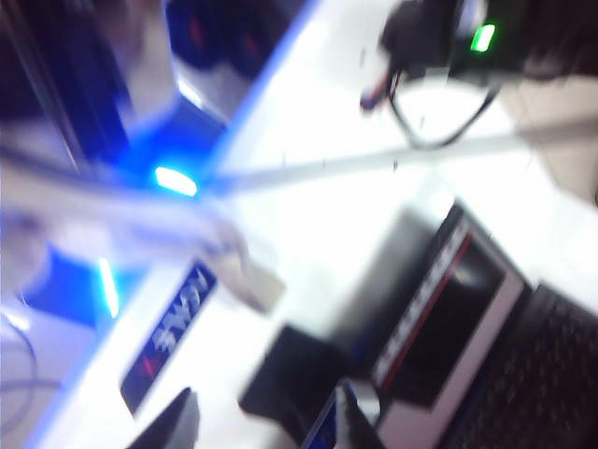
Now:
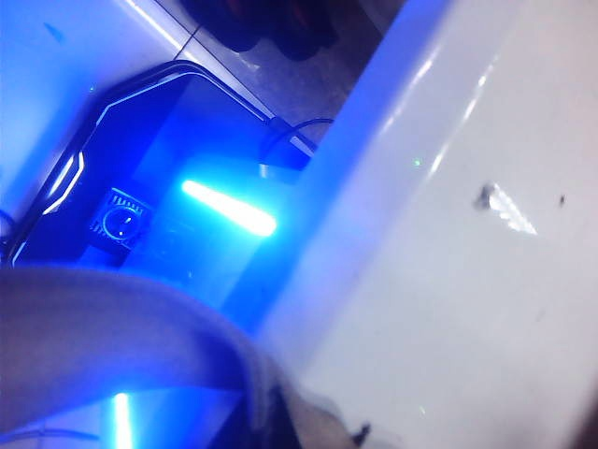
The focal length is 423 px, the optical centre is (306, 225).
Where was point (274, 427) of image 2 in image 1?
on the gripper
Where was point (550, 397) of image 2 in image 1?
[332, 264]
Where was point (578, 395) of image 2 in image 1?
[352, 268]
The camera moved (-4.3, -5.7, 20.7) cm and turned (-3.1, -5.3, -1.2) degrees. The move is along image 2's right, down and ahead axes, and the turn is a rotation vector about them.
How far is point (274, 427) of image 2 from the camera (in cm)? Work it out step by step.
Same point in image 1: it moves with the camera, so can't triangulate
Estimated depth ≈ 8.1 cm
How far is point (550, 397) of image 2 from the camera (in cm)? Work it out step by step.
Same point in image 1: (332, 264)
Lens distortion: small
Without the rotation = (332, 264) rotated by (3.1, 5.3, 1.2) degrees = (371, 242)
Shift in x = 371 − 550 = -179 px
Pixels from centre = 371 − 306 = 65 px
Depth = (focal length × move right − pixels from centre × move ahead) ÷ shift = (423 × (-4.3) − 65 × 20.7) ÷ (-179) = (-1818.9 − 1345.5) ÷ (-179) = -3164.4 ÷ (-179) = 17.7 cm
